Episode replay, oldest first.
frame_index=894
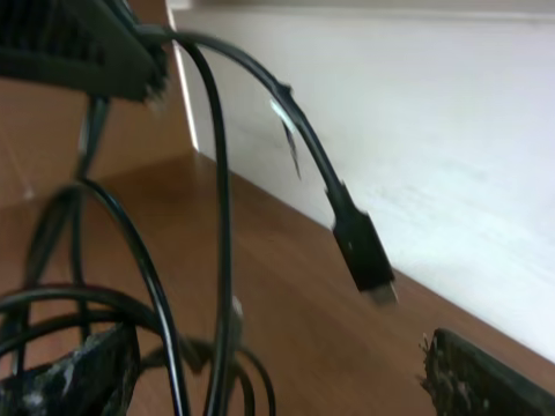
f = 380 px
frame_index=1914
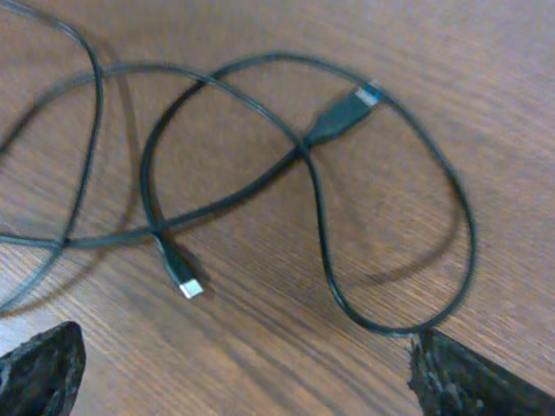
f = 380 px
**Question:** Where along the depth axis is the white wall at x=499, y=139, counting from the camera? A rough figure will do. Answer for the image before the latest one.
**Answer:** Estimated at 40 centimetres.

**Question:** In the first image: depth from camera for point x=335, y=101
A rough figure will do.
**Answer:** The camera is 58 centimetres from point x=335, y=101.

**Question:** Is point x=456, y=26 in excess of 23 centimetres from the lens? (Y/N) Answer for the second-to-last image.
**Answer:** Y

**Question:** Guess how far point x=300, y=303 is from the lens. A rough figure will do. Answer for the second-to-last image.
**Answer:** It's about 55 centimetres away.

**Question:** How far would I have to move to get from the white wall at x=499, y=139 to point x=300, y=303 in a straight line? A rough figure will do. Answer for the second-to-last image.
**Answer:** Just about 33 centimetres.

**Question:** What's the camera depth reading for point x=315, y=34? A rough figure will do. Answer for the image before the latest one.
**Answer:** 57 centimetres, roughly.

